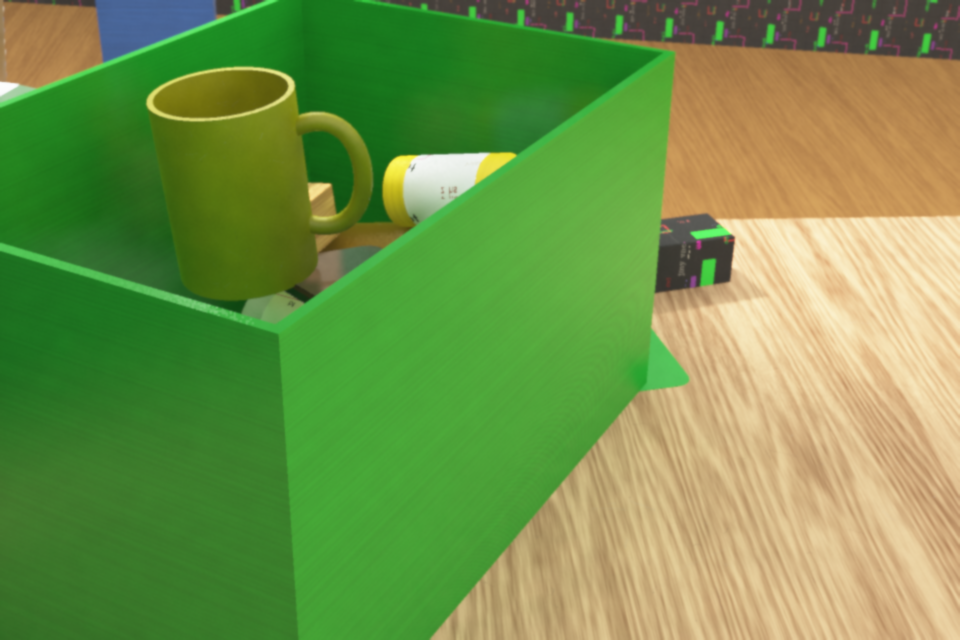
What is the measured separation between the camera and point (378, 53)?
2.799 ft

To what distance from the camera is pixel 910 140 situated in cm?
342.0

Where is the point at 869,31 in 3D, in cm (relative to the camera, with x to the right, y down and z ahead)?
(117.1, -86.7, 402.2)

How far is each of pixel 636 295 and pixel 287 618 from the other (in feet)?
1.144

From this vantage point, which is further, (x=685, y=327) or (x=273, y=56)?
(x=685, y=327)

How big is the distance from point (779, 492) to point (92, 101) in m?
0.438

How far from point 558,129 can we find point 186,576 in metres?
0.271

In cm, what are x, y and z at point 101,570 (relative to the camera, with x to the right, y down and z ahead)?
(-16.4, 10.8, 57.9)

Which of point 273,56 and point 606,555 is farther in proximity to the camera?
point 273,56

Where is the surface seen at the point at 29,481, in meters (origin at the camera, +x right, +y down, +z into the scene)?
(-0.194, 0.070, 0.577)

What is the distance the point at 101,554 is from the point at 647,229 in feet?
1.228

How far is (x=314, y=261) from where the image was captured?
0.745m

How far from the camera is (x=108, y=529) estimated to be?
56.4 cm

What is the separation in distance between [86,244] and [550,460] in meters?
0.284

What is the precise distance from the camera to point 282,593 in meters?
0.526

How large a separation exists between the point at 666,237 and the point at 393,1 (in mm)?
3400

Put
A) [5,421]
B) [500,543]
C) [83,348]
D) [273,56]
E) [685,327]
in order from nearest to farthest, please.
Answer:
[83,348], [5,421], [500,543], [273,56], [685,327]

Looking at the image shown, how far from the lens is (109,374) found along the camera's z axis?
521 mm

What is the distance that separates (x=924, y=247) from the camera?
1.053 m

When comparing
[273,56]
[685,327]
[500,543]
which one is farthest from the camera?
[685,327]

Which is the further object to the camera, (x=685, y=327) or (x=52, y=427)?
(x=685, y=327)

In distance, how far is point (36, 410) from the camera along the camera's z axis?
21.79 inches

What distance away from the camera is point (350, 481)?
539 mm
